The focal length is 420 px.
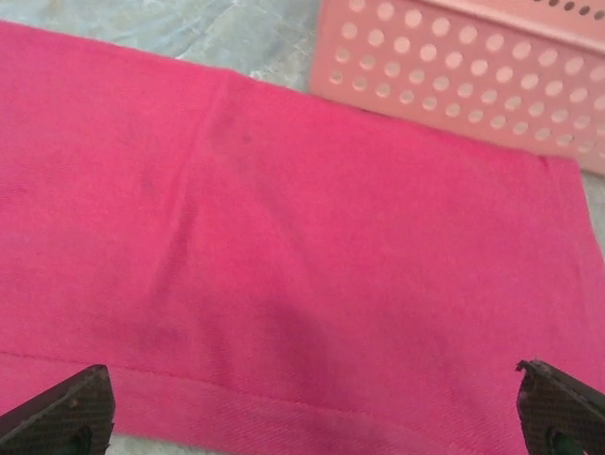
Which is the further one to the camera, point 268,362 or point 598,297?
point 598,297

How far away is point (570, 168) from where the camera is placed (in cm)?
27.5

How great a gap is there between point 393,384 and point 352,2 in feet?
0.618

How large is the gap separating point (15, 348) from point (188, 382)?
6.7 centimetres

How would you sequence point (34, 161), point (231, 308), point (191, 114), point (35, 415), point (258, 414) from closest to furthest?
point (35, 415) < point (258, 414) < point (231, 308) < point (34, 161) < point (191, 114)

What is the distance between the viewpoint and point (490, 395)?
181 millimetres

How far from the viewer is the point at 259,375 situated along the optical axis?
0.168m

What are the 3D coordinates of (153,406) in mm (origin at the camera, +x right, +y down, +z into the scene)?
(-56, 67, 155)

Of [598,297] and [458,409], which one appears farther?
[598,297]

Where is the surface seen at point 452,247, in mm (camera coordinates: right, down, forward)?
(80, 11, 223)

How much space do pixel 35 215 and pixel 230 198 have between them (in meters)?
0.088

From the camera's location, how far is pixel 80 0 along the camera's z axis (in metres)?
0.286

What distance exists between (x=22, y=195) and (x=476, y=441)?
0.746ft

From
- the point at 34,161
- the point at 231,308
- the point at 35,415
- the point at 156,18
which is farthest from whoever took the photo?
the point at 156,18

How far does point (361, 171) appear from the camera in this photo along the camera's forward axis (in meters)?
0.242

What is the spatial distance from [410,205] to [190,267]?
124 mm

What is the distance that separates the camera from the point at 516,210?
0.247 metres

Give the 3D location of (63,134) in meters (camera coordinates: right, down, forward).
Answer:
(-0.125, -0.048, 0.220)

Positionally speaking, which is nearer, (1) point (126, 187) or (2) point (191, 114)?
(1) point (126, 187)

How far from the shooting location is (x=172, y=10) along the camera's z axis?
11.76 inches

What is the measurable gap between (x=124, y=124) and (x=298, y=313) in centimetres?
14.1

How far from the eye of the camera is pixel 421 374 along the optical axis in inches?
7.13

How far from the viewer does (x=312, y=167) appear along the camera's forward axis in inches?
9.34
